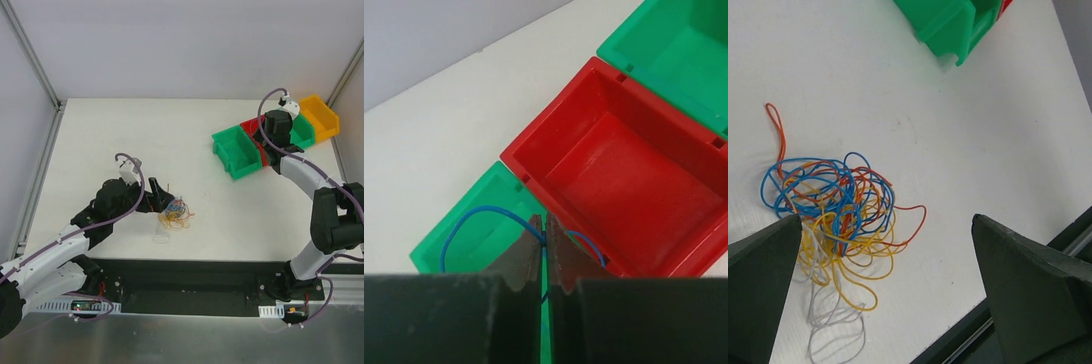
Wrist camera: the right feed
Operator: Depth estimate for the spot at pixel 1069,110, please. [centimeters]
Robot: 58.9 cm.
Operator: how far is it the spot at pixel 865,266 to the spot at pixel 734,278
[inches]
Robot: 8.0 in.
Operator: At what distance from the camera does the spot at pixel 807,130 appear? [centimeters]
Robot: 27.1 cm.
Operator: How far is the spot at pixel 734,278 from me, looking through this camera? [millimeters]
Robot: 82 mm.
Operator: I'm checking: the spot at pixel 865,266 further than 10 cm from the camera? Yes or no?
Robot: Yes.
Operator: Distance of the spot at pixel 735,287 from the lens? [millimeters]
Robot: 82 mm.
